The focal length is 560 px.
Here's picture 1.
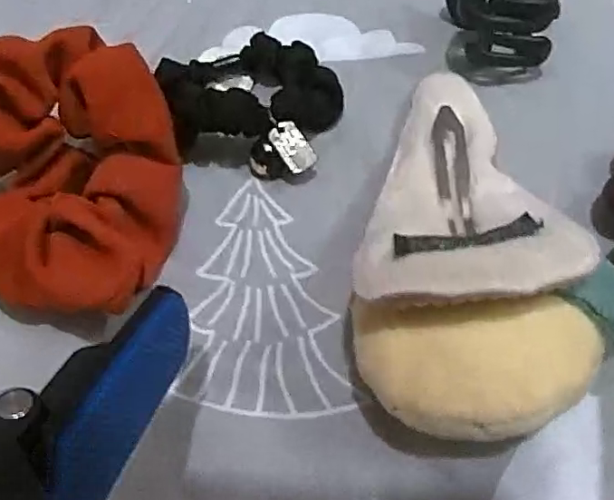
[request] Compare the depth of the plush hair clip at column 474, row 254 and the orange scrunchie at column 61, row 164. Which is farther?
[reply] the orange scrunchie
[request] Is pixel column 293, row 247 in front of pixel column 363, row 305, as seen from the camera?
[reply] nope
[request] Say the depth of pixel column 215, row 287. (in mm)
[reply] about 163 millimeters
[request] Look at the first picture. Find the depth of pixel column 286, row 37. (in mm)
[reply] about 220 millimeters
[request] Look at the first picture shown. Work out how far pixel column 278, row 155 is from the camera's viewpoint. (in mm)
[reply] about 175 millimeters
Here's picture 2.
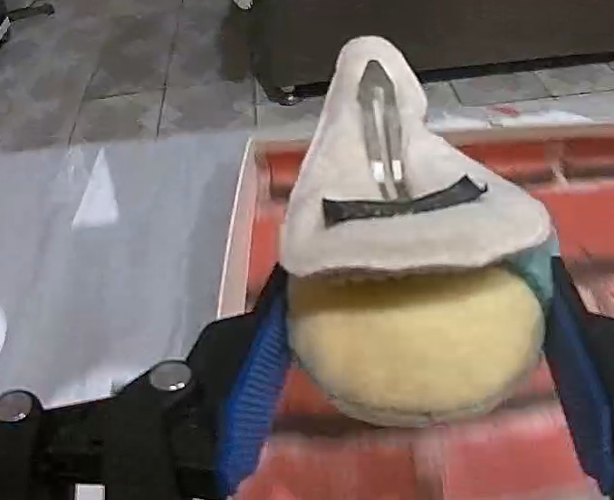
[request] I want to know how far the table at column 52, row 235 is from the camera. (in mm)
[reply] about 357 millimeters
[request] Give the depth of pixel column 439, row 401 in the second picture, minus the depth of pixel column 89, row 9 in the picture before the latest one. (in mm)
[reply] -165 millimeters
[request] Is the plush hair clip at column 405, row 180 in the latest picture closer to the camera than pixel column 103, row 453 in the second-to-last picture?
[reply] nope
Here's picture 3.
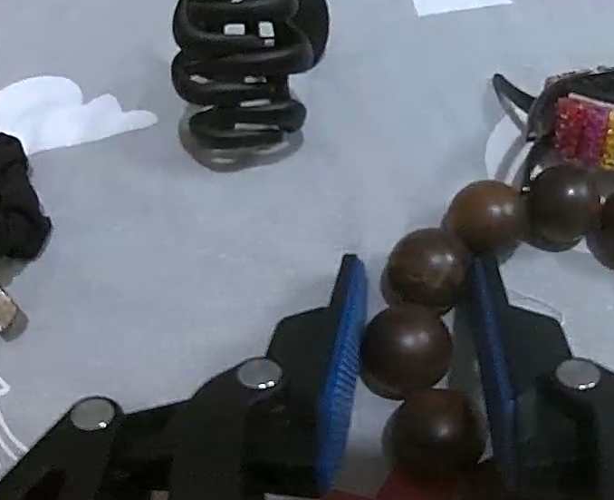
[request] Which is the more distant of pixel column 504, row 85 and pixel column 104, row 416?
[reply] pixel column 504, row 85
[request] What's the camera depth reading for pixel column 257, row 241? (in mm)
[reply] about 141 millimeters
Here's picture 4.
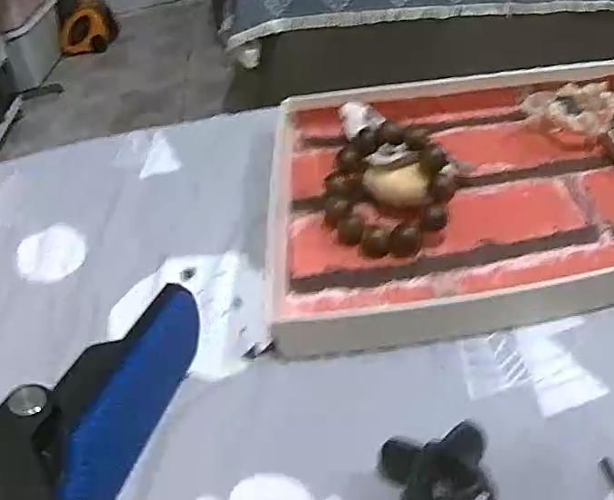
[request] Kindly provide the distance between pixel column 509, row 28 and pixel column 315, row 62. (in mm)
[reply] about 619 millimeters
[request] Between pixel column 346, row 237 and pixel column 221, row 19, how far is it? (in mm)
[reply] about 2664 millimeters
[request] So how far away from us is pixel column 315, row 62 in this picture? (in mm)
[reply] about 1554 millimeters
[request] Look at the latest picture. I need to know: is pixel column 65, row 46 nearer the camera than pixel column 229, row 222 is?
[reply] nope
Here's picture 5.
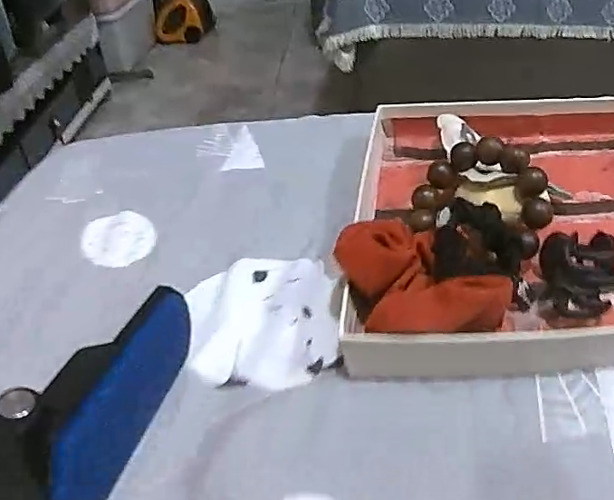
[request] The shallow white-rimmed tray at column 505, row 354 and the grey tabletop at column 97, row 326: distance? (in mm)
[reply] about 236 millimeters
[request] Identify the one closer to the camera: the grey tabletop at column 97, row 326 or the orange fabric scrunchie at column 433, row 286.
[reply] the orange fabric scrunchie
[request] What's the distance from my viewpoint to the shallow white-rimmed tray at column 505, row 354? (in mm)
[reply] about 253 millimeters
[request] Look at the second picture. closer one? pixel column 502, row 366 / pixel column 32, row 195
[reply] pixel column 502, row 366
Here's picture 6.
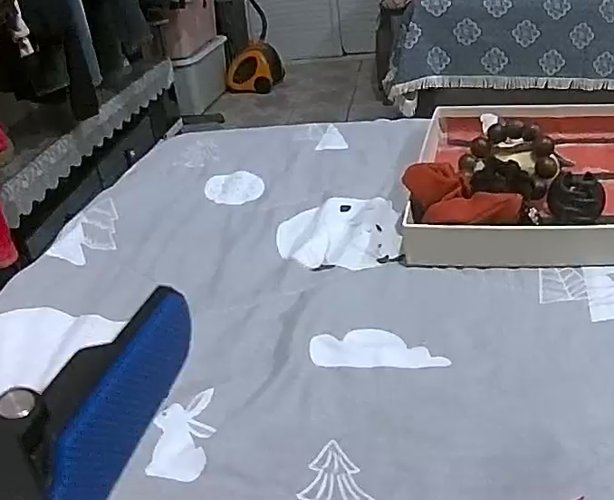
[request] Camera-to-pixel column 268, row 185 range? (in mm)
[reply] about 527 millimeters
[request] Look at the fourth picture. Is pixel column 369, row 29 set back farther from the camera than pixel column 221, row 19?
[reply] nope
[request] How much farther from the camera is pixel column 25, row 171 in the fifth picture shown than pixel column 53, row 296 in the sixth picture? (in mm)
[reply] 1397 millimeters
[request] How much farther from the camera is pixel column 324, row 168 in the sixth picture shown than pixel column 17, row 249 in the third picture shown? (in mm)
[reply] 406 millimeters
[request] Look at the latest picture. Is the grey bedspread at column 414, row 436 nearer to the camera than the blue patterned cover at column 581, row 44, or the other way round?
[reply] the grey bedspread
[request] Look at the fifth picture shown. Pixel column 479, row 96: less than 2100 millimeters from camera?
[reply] yep
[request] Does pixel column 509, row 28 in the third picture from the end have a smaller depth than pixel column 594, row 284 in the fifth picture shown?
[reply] nope
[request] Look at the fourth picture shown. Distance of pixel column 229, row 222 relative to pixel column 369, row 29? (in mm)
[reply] about 1277 millimeters
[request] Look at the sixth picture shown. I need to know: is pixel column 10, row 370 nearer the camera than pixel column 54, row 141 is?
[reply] yep
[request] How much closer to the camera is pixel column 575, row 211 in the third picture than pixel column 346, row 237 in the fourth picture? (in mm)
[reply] 239 millimeters
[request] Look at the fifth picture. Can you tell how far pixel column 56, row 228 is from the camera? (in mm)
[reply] about 411 millimeters
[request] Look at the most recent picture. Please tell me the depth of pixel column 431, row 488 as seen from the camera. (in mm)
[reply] about 249 millimeters
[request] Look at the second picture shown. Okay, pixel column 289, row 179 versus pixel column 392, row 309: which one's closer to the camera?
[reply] pixel column 392, row 309
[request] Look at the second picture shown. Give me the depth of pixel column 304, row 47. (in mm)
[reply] about 1499 millimeters
